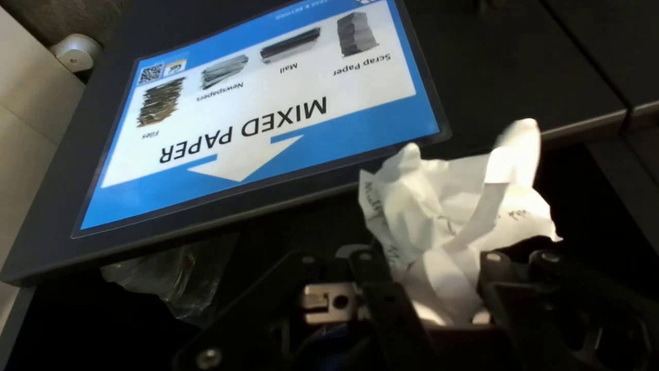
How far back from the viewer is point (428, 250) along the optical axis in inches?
5.36

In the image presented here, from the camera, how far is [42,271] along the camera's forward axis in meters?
0.291

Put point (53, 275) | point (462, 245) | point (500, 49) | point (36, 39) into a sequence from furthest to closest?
point (36, 39) → point (53, 275) → point (500, 49) → point (462, 245)

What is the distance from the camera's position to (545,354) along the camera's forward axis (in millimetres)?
76

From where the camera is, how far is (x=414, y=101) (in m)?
0.259

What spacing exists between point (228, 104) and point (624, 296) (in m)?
0.296

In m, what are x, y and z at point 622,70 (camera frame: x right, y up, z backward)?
(0.171, 0.069, -0.222)

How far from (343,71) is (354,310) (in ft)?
0.750

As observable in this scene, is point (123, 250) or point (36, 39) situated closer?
point (123, 250)

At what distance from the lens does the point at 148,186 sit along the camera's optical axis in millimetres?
299

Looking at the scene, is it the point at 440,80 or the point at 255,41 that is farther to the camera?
the point at 255,41

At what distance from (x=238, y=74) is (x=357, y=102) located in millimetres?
131

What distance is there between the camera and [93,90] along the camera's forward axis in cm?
42.1

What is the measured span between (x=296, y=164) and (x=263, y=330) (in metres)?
0.178

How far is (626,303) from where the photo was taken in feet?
0.336

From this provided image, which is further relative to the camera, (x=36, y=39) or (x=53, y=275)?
(x=36, y=39)

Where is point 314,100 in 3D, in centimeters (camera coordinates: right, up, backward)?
(-1.3, 6.7, -29.1)

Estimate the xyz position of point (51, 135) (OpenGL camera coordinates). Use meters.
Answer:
(-0.577, 0.107, -0.781)

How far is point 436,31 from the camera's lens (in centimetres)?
29.3

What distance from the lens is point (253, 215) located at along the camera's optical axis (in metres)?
0.256

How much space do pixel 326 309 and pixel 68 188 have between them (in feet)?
1.027

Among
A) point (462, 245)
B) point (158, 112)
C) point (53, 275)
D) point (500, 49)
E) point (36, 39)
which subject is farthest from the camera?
point (36, 39)

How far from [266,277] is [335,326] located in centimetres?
2.9
